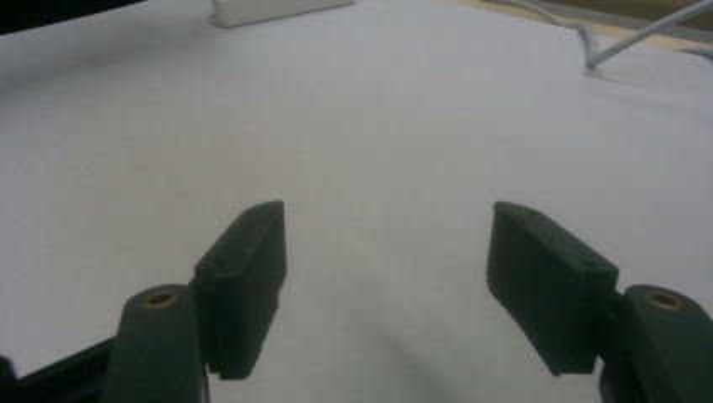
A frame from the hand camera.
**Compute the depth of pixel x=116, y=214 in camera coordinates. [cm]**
20.6 cm

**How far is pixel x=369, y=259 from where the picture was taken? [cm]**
18.0 cm

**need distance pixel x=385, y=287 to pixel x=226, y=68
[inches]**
10.3 in

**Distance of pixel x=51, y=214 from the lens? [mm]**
208 mm

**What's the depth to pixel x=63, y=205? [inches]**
8.4 in

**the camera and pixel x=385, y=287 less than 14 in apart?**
yes

